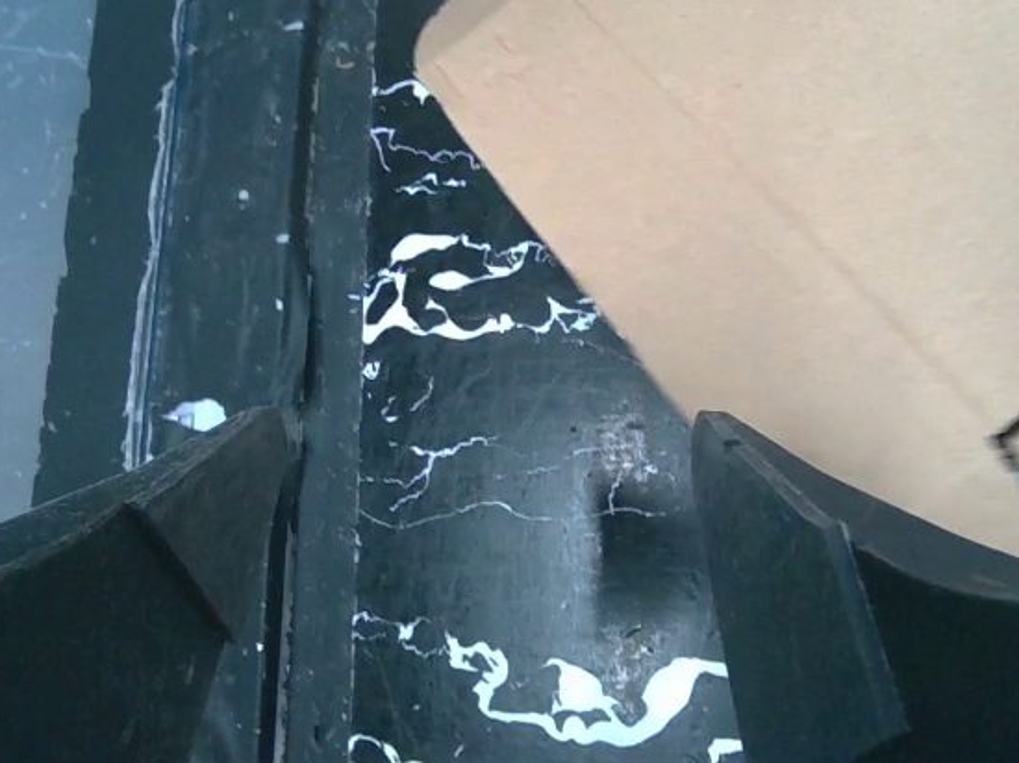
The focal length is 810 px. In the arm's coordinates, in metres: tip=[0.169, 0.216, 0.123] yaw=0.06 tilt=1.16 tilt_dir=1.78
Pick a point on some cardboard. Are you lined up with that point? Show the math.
Cardboard: pixel (906, 176)
Spot straight below the gripper: (613, 477)
Gap right in the image ~ 0.087 m
Gap up in the image ~ 0.063 m
Image right, in the arm's axes = (cos(yaw), sin(yaw)) = (cos(0.06), sin(0.06)) = (0.998, 0.060)
Image up, in the arm's axes = (-sin(yaw), cos(yaw)) = (-0.060, 0.998)
Move = gap right * image right + gap up * image up = 0.087 * (0.998, 0.060) + 0.063 * (-0.060, 0.998) = (0.083, 0.068) m
Target = tip + move = (0.169, 0.216) + (0.083, 0.068) = (0.252, 0.284) m
Length of the move = sqrt(0.083**2 + 0.068**2) = 0.107 m
Lined up (within 0.02 m)? 0.107 >= 0.02, so no
